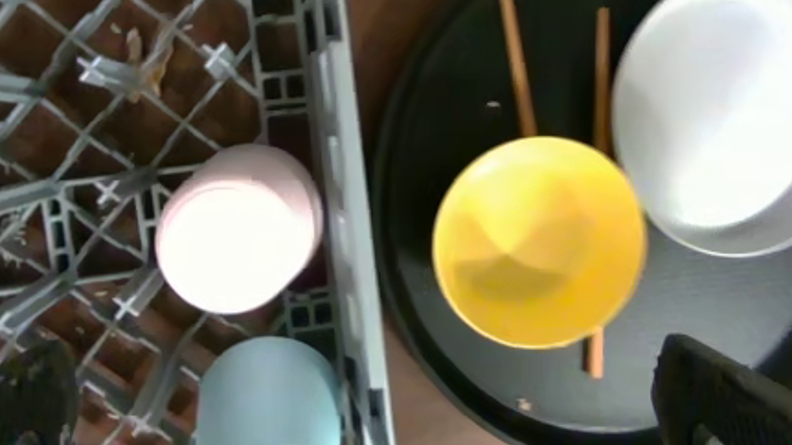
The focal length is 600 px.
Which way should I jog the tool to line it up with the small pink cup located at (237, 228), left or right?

With the gripper as reference, the small pink cup located at (237, 228) sits to the left.

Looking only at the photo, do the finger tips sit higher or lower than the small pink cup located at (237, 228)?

In the photo, the finger tips appear lower than the small pink cup located at (237, 228).

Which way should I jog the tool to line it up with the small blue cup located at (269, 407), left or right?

With the gripper as reference, the small blue cup located at (269, 407) sits to the left.

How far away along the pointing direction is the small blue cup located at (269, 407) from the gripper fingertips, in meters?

Counting only the direction the gripper points, the small blue cup located at (269, 407) is ahead of the jaw tips by 0.115 m.

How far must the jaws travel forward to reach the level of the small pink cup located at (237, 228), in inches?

Only counting the approach direction, the small pink cup located at (237, 228) is forward of the fingertip plane by 5.2 in.

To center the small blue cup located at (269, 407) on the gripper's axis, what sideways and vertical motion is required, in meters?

In the gripper frame, pointing the fingers straight at the small blue cup located at (269, 407) calls for a shift of 0.044 m left and 0.140 m down.

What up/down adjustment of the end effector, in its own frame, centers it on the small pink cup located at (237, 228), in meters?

The up/down move of the end effector in its own frame that lines it up with the small pink cup located at (237, 228) is 0.058 m down.

